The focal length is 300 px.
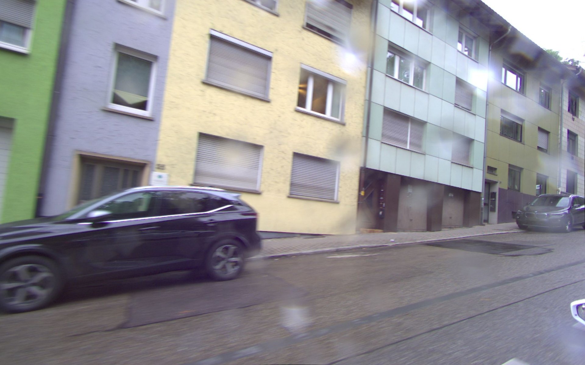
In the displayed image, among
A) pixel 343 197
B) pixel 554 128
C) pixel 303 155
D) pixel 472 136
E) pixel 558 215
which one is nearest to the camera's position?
pixel 303 155

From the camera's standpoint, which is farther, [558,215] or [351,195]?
[558,215]

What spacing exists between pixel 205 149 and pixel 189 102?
127 cm

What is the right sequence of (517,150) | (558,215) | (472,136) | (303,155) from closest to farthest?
1. (303,155)
2. (558,215)
3. (472,136)
4. (517,150)

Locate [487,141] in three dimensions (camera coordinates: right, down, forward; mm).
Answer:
(10120, -2198, 15753)

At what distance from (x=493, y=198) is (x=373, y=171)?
339 inches

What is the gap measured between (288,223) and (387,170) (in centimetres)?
484

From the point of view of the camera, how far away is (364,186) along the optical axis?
1174cm

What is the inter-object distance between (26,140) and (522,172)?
873 inches

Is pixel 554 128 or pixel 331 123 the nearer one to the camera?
pixel 331 123

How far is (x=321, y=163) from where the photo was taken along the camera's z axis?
1047 cm

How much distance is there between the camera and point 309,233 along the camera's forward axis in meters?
9.87

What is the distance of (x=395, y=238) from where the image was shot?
965 cm

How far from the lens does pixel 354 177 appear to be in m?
11.1

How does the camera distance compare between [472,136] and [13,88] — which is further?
[472,136]

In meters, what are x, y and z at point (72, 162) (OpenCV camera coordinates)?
(-5.03, -0.48, 6.79)

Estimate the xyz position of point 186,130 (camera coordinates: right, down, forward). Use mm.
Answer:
(-2885, -1407, 8025)

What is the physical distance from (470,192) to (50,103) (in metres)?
16.5

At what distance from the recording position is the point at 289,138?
9650 mm

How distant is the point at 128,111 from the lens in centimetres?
736

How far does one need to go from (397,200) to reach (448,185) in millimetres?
3852

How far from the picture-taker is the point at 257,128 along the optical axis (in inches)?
358

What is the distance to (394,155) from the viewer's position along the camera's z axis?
39.5 feet
